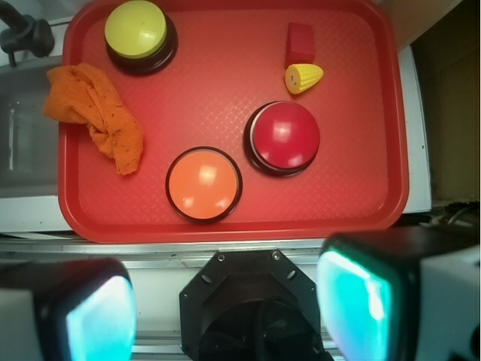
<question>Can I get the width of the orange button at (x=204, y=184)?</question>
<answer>I'd say 0.079 meters.</answer>
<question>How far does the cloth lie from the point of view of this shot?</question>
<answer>Estimated at 0.233 meters.</answer>
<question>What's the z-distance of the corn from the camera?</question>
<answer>Somewhere near 0.263 meters.</answer>
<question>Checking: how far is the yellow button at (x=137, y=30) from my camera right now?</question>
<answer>Approximately 0.261 meters.</answer>
